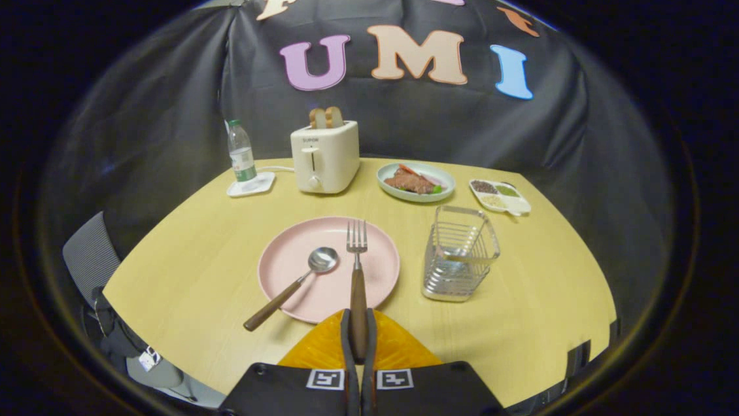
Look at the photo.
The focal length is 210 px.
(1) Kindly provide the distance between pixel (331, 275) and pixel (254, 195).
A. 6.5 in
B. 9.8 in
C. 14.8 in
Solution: C
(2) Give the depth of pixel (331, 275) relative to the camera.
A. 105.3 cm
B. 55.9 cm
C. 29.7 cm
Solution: C
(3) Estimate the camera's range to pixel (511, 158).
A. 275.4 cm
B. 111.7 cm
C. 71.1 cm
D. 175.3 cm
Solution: C
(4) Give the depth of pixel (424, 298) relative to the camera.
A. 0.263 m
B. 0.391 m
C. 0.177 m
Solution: A
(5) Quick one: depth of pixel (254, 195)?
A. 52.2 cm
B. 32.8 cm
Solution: A
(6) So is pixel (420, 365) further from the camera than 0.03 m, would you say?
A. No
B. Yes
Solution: B
